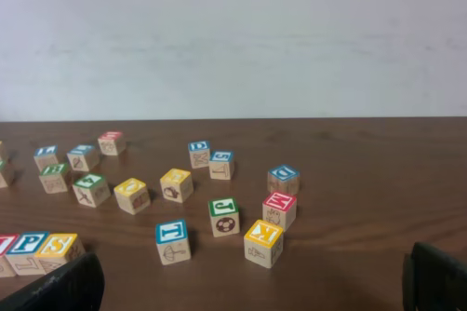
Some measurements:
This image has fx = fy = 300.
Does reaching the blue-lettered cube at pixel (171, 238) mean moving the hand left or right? left
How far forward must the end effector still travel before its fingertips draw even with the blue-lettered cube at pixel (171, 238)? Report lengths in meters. 0.168
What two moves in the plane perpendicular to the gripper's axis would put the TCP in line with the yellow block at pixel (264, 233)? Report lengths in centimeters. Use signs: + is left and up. (-1.5, -11.3)
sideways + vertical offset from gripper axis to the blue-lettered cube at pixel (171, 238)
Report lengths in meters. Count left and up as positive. (0.076, -0.117)
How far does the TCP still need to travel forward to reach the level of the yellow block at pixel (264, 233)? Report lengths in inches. 6.8
